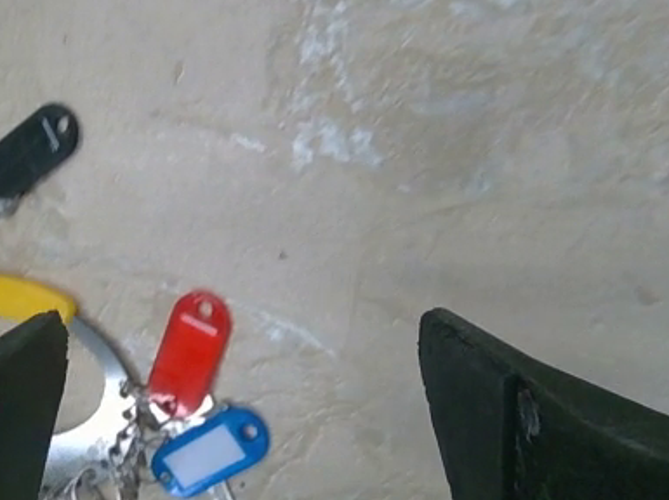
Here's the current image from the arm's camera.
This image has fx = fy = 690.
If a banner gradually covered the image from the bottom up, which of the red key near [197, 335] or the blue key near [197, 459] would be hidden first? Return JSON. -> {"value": "the blue key"}
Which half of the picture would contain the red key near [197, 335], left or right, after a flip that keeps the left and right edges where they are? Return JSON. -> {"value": "left"}
